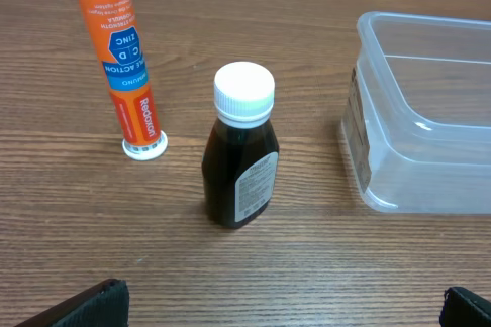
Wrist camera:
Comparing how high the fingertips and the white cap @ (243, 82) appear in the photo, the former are lower.
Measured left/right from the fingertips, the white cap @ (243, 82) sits 19mm to the left.
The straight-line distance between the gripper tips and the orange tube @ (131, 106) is 183mm.
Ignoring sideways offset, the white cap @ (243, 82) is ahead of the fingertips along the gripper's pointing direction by 91mm.
